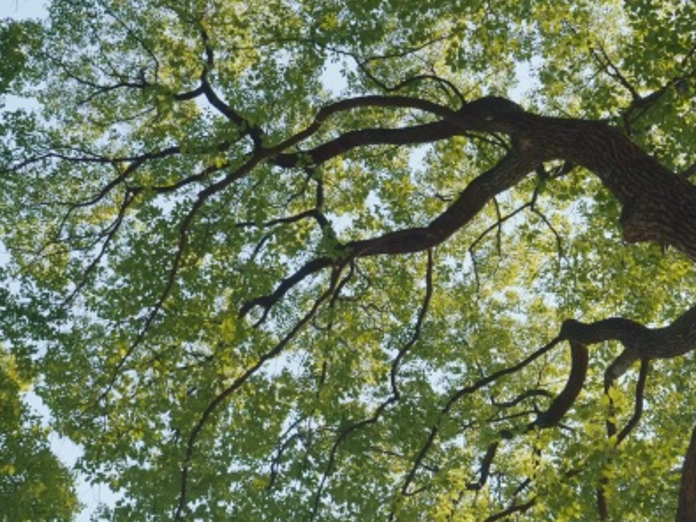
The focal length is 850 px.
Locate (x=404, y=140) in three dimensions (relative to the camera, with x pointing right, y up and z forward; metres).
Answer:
(0.50, 1.08, 7.57)

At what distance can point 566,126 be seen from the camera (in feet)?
22.2

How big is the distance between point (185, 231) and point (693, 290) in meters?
6.36

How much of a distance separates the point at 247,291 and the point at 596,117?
12.7 ft

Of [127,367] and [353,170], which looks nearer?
[127,367]

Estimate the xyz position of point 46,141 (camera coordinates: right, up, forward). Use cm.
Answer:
(-344, 136, 969)

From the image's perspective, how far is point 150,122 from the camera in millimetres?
10162

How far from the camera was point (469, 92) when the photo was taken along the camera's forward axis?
11.6 metres

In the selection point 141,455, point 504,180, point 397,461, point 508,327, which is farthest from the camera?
point 508,327

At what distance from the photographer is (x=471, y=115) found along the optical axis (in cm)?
718

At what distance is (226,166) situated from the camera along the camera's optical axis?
24.9ft

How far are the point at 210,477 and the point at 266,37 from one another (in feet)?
16.7

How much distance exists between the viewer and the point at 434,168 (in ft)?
37.9

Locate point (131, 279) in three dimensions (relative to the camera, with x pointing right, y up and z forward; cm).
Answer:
(-217, -18, 850)

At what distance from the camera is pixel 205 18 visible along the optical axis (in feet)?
34.4

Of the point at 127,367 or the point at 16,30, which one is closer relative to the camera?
the point at 127,367

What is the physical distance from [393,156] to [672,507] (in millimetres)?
5516

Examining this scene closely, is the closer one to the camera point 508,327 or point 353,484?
point 353,484

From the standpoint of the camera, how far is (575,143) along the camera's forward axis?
667cm

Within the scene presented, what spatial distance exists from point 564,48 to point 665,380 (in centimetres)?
416

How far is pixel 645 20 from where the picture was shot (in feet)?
23.0

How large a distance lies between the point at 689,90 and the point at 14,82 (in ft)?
26.7

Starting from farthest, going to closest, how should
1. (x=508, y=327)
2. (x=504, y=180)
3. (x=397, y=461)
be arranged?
1. (x=508, y=327)
2. (x=397, y=461)
3. (x=504, y=180)
